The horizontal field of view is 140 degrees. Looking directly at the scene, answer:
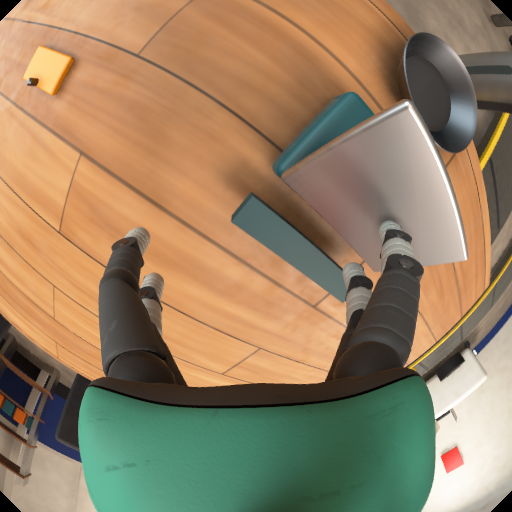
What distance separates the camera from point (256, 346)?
30.1 cm

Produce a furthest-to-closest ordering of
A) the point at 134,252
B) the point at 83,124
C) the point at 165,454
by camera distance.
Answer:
the point at 83,124
the point at 134,252
the point at 165,454

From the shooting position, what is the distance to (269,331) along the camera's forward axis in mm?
284

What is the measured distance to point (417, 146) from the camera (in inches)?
2.71

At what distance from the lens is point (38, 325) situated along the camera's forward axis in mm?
265

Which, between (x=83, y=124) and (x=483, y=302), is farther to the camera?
(x=483, y=302)

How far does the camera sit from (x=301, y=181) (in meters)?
0.128

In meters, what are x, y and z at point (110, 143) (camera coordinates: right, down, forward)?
(-0.138, -0.107, 0.144)

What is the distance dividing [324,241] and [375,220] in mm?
92

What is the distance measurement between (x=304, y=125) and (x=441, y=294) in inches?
16.12

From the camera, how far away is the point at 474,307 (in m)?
1.576

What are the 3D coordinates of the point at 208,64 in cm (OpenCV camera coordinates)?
(-4.0, -16.2, 12.1)

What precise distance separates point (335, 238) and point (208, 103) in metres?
0.184

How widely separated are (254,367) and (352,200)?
32.3 centimetres

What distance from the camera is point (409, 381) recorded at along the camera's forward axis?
0.027 meters

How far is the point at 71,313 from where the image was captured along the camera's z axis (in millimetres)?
248

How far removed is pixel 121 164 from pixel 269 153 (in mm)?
140

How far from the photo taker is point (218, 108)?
14.4cm

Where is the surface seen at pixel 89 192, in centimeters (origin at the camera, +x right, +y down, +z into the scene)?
(-17.5, -6.7, 16.4)

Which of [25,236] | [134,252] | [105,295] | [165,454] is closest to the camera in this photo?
[165,454]

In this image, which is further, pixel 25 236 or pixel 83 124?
pixel 25 236

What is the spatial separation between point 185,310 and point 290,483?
0.258 meters

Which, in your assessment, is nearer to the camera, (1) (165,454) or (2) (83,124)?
(1) (165,454)
